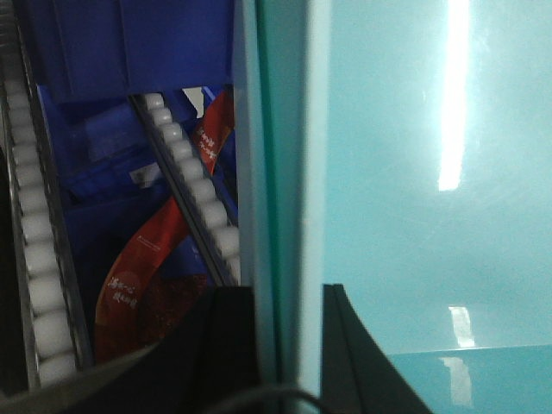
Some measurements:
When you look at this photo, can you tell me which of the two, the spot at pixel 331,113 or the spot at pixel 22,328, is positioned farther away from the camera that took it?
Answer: the spot at pixel 22,328
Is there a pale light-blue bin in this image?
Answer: yes
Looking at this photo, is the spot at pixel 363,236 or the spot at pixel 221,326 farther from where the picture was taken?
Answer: the spot at pixel 363,236
